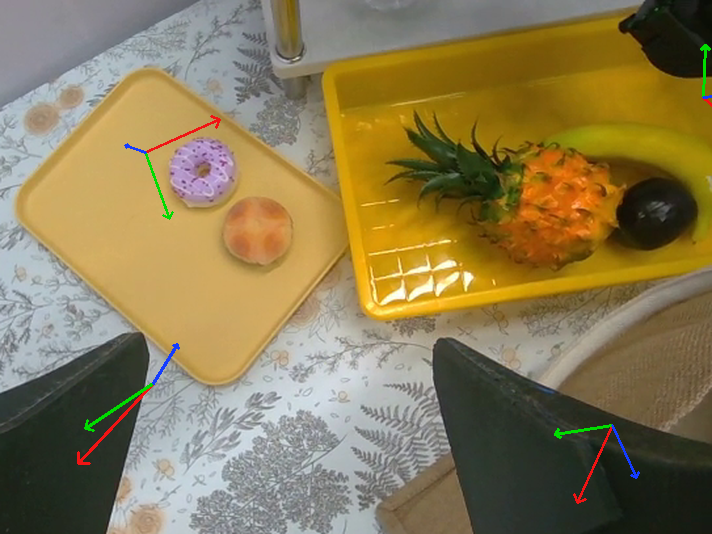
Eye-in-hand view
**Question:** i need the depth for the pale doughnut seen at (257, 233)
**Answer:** 47 cm.

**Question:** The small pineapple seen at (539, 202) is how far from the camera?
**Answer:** 41 cm.

